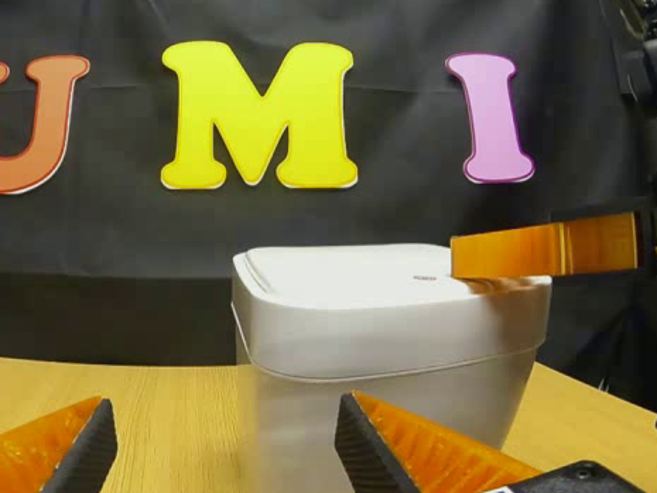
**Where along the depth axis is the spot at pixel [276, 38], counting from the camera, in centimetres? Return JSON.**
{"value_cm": 73.1}

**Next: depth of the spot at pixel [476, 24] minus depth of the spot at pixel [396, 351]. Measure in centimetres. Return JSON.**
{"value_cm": 61.9}

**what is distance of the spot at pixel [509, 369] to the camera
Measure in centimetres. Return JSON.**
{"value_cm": 24.2}

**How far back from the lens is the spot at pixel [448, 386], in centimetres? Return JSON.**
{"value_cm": 23.1}

